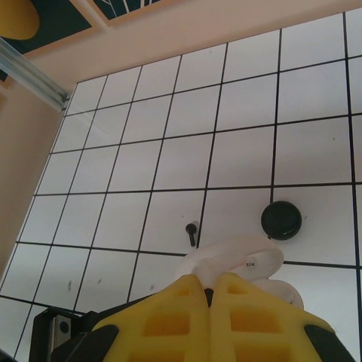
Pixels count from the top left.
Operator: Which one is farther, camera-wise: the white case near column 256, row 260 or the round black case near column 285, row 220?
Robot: It's the round black case.
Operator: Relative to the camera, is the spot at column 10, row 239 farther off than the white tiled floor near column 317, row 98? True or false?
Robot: true
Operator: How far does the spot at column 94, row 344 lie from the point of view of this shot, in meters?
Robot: 0.058 meters, roughly.
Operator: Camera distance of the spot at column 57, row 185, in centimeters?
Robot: I'd estimate 62.9 centimeters.
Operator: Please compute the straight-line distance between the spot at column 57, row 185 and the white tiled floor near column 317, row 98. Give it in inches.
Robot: 20.2 inches or so.
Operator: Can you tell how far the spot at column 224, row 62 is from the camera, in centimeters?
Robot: The spot at column 224, row 62 sits about 54.0 centimeters away.
